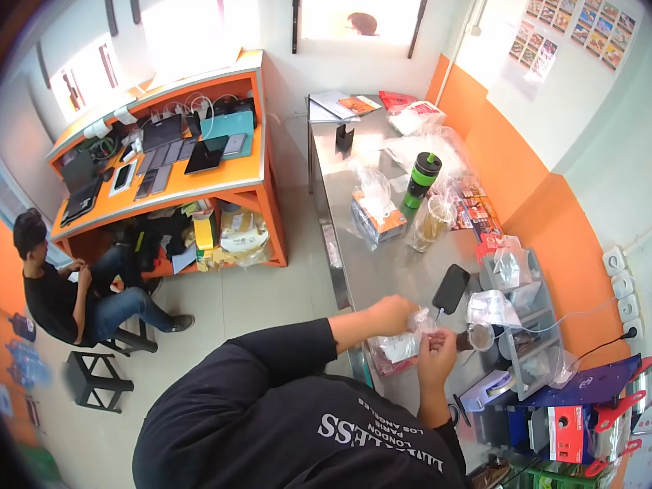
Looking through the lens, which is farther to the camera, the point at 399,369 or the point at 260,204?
the point at 260,204

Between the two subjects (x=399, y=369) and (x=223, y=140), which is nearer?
(x=399, y=369)

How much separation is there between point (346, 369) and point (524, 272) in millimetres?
1073

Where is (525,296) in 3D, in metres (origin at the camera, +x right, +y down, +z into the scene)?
(0.675, 0.176, 0.634)

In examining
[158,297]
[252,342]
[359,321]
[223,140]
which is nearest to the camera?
[252,342]

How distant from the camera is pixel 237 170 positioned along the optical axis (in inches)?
37.19

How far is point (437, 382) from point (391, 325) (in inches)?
6.26

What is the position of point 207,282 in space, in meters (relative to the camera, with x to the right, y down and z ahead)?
(-0.817, 0.258, 1.569)

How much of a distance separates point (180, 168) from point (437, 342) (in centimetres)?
113.5

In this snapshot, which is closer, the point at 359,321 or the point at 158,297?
the point at 359,321

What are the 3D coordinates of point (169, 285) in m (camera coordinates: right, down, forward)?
(-1.136, 0.286, 1.526)

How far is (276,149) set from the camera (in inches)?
64.81

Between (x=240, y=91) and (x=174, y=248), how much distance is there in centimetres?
103.5

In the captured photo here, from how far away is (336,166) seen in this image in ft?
3.37

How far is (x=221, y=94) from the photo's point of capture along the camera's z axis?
107.8cm

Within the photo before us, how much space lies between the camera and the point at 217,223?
141.2 centimetres

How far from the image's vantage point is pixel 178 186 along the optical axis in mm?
912

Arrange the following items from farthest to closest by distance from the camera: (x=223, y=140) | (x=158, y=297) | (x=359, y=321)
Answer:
(x=158, y=297)
(x=223, y=140)
(x=359, y=321)

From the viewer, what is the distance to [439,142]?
3.014 feet

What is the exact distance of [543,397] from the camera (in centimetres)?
40.3

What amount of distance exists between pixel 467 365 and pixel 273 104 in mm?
1893

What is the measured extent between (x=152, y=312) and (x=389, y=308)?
1391 millimetres

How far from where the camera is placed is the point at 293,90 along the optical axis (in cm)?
122.7
